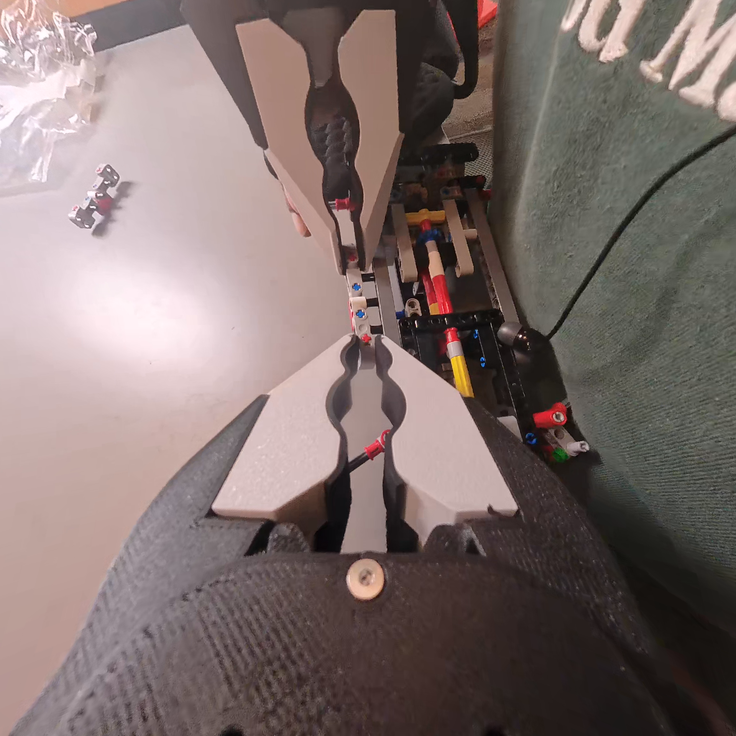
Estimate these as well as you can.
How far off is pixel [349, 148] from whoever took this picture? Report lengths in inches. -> 10.4 in.
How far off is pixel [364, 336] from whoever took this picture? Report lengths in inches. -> 6.1 in.
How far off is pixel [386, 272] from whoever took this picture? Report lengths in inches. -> 6.8 in.
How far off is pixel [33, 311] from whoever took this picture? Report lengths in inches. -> 10.8 in.
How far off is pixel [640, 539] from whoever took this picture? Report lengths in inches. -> 4.9 in.
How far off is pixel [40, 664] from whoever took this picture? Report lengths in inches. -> 6.8 in.
